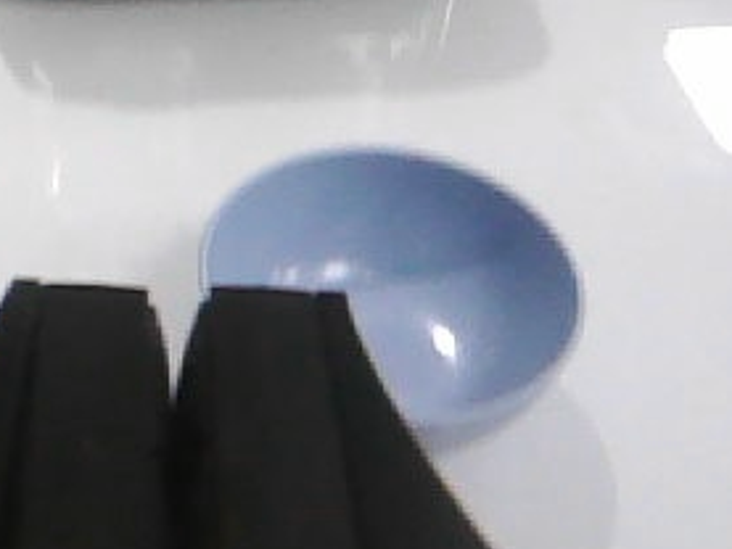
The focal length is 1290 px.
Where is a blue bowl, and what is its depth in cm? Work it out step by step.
Position in the image: (395, 289)
Edges: (259, 172), (552, 371)
Span in pixels = √((552 − 259)² + (371 − 172)²) = 354 px
True span ≈ 12.9 cm
Distance = focal length × true span / span in pixels = 1290 × 12.9 / 354 = 47.0 cm
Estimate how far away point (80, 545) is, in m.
0.081
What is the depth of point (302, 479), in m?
0.087
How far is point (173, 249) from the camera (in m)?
0.539
